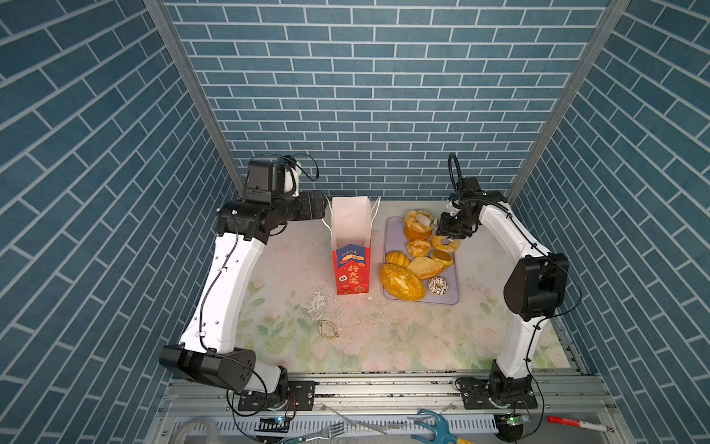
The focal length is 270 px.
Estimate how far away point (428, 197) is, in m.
1.276
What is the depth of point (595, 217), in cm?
80.0
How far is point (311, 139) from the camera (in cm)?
104.6
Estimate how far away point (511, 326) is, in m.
0.604
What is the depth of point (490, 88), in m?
0.895
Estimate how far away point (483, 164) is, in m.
1.127
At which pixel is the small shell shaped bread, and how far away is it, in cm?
(416, 246), 103.4 cm
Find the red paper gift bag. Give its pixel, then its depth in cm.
(351, 214), 93.0 cm
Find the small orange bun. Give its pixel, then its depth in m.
(442, 256), 0.987 m
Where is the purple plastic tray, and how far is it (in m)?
(395, 238), 1.112 m
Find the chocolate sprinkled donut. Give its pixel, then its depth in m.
(437, 285), 0.950 m
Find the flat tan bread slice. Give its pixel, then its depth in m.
(425, 268), 0.972 m
